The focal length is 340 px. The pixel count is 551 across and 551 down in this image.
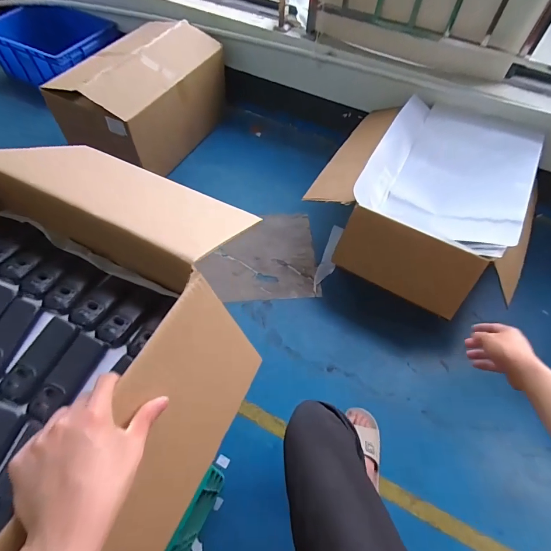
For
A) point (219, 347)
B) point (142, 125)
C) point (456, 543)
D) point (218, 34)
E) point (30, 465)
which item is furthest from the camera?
point (218, 34)

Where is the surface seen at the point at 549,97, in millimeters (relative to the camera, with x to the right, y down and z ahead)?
(962, -624, 1199)

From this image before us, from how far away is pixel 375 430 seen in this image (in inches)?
37.91

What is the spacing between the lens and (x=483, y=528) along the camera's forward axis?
0.916 meters

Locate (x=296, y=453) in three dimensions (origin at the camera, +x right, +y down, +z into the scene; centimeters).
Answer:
(3.2, 27.4, 52.7)

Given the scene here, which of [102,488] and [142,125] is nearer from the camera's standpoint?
[102,488]

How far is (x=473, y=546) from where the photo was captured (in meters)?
0.870

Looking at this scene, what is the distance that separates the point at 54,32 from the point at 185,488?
7.178 feet

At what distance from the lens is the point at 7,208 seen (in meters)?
0.550

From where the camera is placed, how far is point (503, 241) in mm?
935

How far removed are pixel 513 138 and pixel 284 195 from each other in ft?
2.969

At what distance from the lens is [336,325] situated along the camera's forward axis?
45.76 inches

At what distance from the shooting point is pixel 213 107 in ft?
5.207

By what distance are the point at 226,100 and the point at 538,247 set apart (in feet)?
5.173

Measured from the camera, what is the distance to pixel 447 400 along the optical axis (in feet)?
3.433

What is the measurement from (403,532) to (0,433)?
3.069 ft

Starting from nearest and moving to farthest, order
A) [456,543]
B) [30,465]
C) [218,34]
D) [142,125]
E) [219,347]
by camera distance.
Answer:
1. [30,465]
2. [219,347]
3. [456,543]
4. [142,125]
5. [218,34]

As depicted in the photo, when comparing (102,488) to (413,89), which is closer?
(102,488)

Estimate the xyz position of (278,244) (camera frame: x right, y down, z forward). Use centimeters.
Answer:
(1.3, -12.4, 135.8)

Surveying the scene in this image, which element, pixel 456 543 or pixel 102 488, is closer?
pixel 102 488

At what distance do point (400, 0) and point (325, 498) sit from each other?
150.4 cm

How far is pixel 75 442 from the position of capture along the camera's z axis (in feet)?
0.897

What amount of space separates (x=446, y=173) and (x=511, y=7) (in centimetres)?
53.1
